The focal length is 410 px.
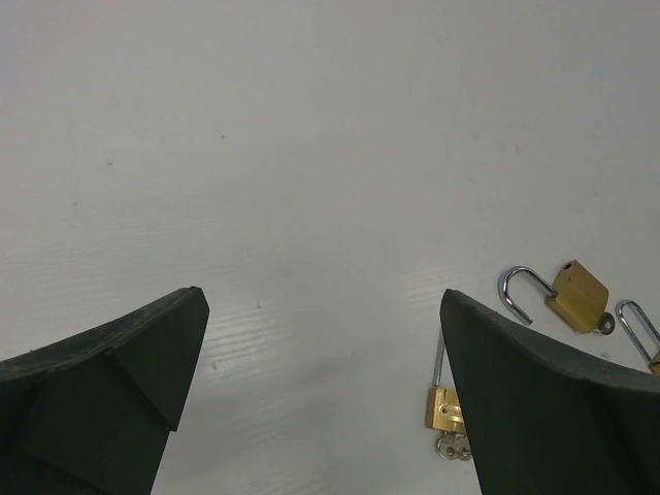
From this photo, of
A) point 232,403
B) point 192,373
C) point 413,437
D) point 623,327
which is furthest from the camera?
point 623,327

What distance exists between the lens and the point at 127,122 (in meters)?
0.27

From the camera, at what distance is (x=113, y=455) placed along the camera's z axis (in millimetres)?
92

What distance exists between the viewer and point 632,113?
0.45 m

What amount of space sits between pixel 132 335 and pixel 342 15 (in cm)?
35.8

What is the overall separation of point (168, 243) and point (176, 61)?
144 mm

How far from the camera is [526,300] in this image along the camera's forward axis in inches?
12.74

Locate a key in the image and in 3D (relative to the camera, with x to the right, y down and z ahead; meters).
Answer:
(605, 324), at (0.224, 0.060, 0.329)

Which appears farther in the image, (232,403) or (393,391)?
(393,391)

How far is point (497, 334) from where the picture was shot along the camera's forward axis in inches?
3.99

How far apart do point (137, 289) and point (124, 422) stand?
0.530 feet

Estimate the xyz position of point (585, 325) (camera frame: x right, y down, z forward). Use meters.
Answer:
(0.198, 0.058, 0.316)

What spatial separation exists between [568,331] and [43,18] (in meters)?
0.46

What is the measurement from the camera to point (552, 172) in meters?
0.38

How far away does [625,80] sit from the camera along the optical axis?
462mm

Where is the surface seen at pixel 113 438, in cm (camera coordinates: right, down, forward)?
(-5.1, 4.3, 9.2)

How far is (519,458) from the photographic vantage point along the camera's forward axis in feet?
0.29
